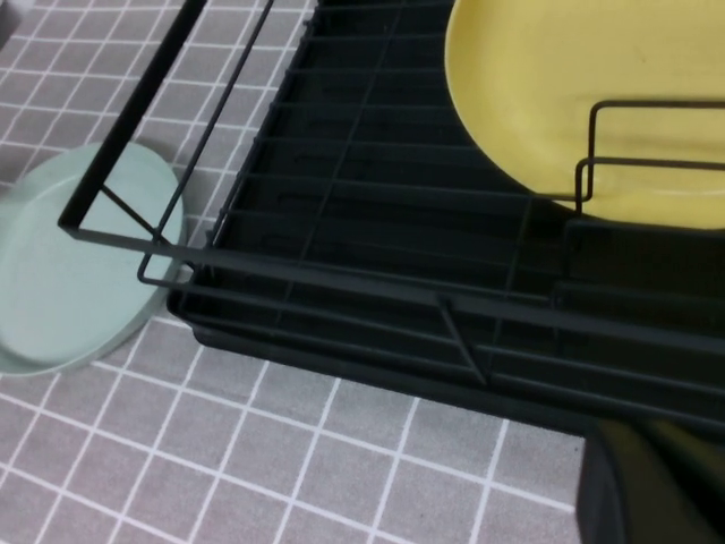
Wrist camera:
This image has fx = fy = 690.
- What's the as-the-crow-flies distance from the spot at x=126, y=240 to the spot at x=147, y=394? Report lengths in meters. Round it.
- approximately 0.14m
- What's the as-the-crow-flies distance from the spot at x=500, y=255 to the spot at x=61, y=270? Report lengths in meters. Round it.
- approximately 0.29m
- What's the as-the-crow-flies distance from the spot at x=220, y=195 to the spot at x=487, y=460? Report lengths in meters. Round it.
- approximately 0.24m
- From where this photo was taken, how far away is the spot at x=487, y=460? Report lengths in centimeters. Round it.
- approximately 34cm
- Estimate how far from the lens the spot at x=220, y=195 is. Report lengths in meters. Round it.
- approximately 0.45m
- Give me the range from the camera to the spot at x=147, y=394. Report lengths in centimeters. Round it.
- approximately 41cm
